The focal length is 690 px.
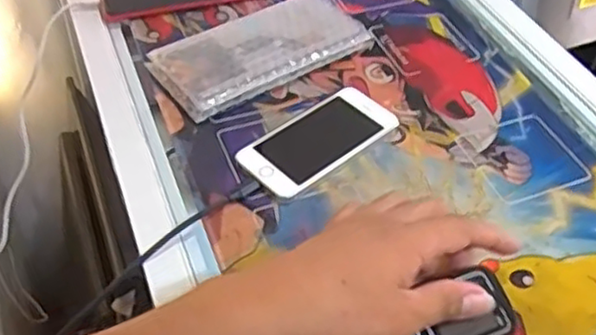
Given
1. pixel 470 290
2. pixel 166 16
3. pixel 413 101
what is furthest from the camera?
pixel 166 16

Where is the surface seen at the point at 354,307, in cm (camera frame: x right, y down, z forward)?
(2.8, 7.0, 35.0)

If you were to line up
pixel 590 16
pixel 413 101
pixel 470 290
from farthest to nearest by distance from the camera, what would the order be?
1. pixel 590 16
2. pixel 413 101
3. pixel 470 290

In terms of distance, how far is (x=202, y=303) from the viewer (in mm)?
360

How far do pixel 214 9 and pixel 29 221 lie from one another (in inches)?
29.85

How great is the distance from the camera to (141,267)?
17.50 inches

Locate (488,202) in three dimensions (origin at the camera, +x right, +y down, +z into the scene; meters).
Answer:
(0.134, 0.024, 0.487)

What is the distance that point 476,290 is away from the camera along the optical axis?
39.4 centimetres

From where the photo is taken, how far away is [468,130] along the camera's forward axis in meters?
0.536

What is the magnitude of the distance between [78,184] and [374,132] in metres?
0.822

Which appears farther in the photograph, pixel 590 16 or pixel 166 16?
pixel 590 16

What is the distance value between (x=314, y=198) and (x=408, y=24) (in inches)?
9.28

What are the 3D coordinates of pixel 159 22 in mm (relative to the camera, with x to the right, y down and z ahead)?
(-124, -130, 621)

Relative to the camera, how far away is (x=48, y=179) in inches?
47.60

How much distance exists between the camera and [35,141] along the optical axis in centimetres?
117.4

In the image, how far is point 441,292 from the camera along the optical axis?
38.4 cm

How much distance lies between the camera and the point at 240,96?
54.1cm

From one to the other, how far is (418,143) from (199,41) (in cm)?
20.0

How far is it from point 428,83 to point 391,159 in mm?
98

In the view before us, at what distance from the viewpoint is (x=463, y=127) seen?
1.769 feet

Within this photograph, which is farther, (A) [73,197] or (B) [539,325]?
(A) [73,197]

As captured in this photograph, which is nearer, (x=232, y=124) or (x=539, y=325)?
(x=539, y=325)

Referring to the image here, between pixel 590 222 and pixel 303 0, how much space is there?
311 mm
